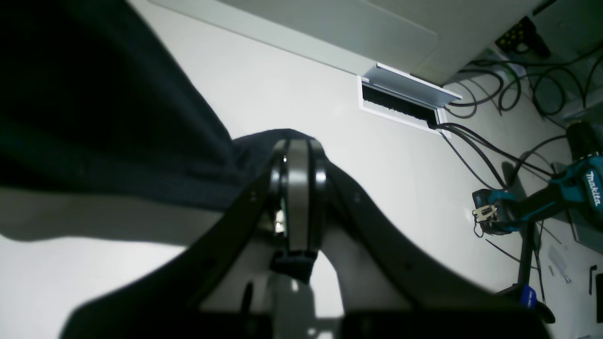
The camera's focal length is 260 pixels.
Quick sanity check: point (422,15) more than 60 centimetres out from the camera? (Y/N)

N

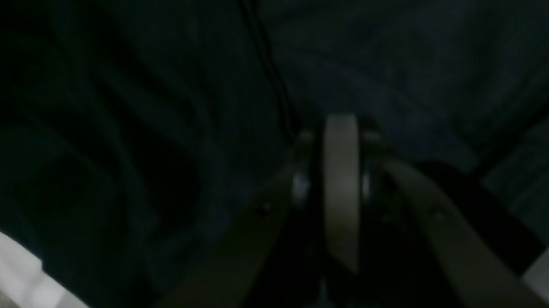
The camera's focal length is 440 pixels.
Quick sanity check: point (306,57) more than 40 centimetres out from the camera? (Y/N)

N

